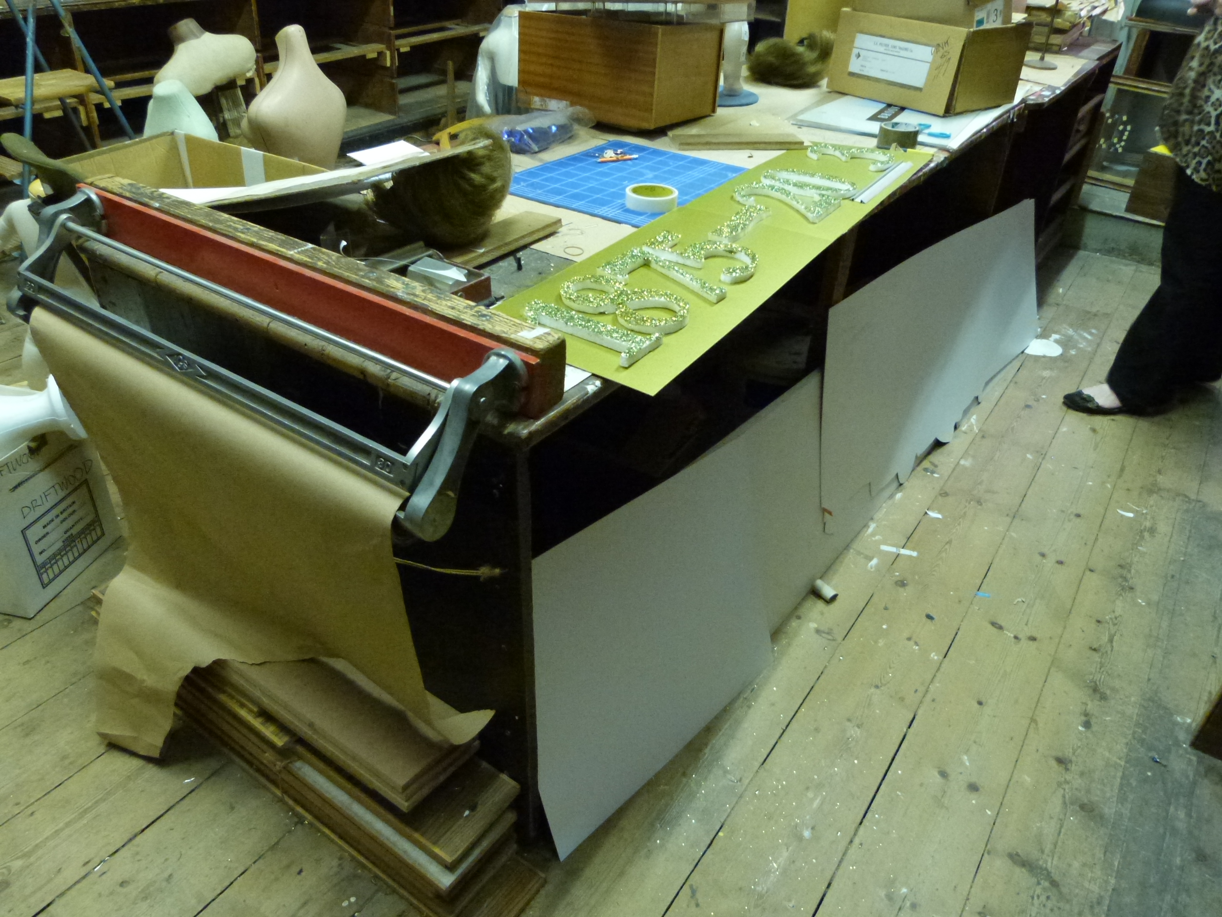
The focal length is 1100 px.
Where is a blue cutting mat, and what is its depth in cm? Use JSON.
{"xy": [615, 177], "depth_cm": 272.2}
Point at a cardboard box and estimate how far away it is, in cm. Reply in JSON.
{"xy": [187, 163], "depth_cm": 231.8}
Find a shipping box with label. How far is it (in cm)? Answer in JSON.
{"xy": [928, 64], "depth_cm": 328.2}
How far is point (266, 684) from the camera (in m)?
2.255
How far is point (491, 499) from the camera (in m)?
1.827
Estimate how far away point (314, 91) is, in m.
2.319
